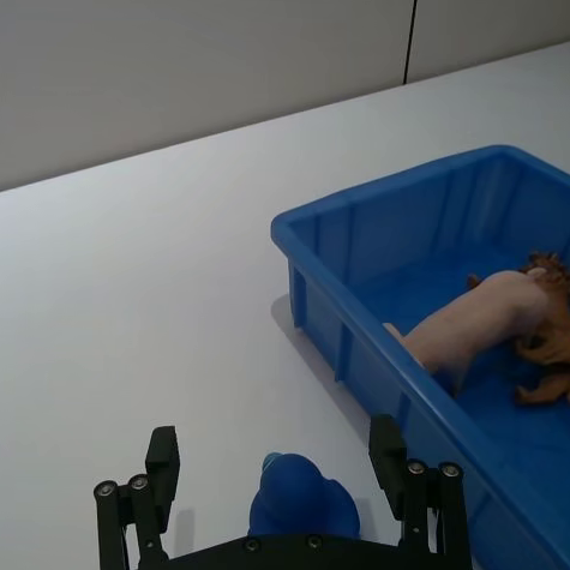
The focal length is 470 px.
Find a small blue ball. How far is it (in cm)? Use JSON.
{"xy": [300, 507], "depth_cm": 17.4}
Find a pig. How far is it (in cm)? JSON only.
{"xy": [479, 321], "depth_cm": 21.8}
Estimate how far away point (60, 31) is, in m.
0.399
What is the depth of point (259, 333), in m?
0.296
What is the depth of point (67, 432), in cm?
25.2
